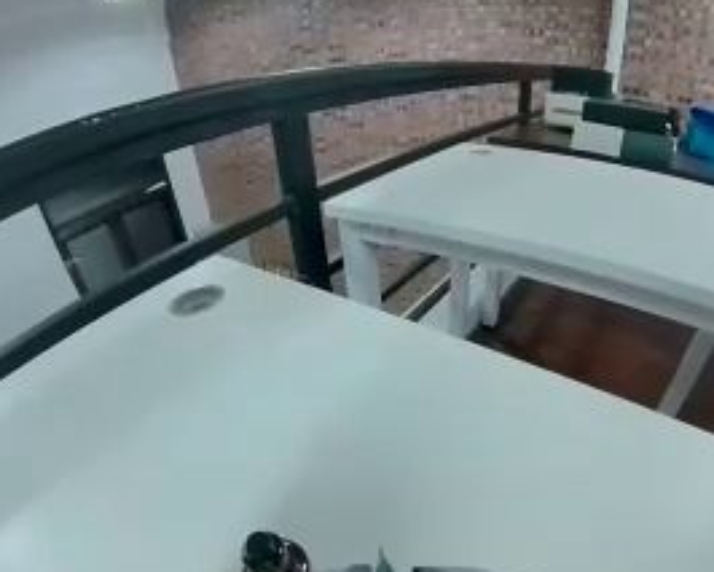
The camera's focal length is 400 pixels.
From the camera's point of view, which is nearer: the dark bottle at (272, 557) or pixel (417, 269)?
the dark bottle at (272, 557)
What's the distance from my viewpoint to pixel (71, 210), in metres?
4.825 metres
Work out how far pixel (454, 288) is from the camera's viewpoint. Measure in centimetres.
133.8 centimetres
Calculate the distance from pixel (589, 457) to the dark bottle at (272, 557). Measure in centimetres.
21.8 centimetres
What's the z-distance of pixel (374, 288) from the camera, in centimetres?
84.8 centimetres
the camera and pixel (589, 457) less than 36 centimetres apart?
yes
